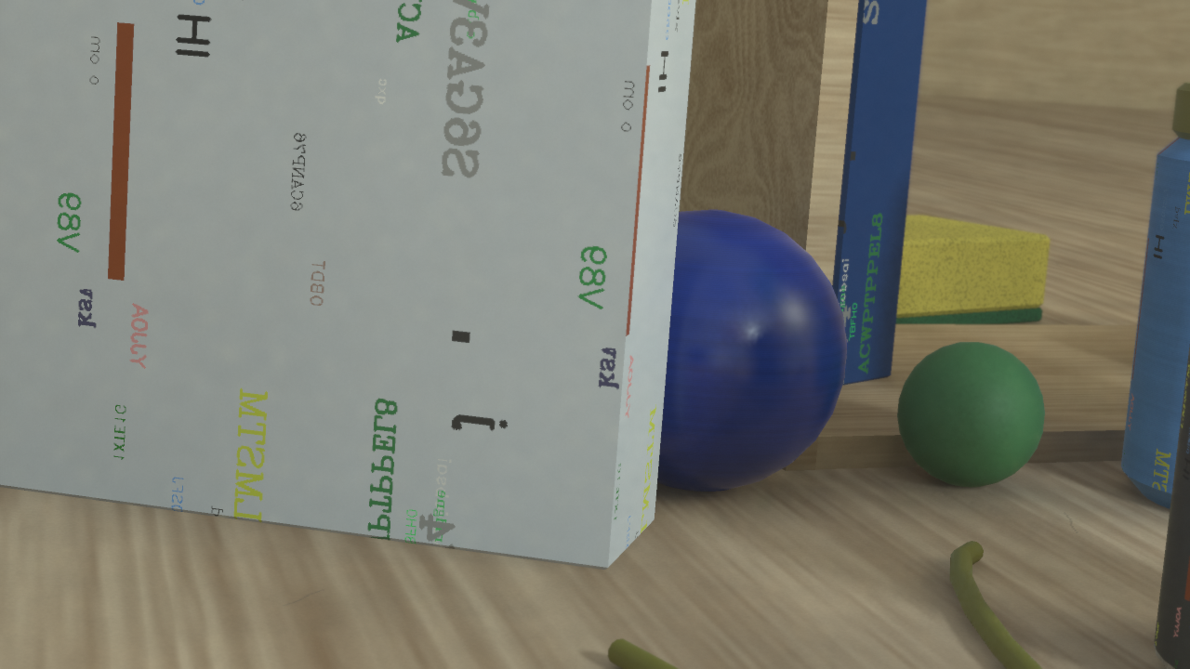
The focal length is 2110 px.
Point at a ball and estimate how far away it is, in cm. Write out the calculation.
Location: (971, 413)
Edges: (897, 414), (1044, 414)
Size in pixels = 1044 - 897 = 147 px
Real size ≈ 3.9 cm
Distance = focal length · real size / size in pixels = 2110 · 3.9 / 147 = 56.0 cm
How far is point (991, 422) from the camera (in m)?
0.560
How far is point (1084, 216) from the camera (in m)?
1.470
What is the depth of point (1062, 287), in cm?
105.2
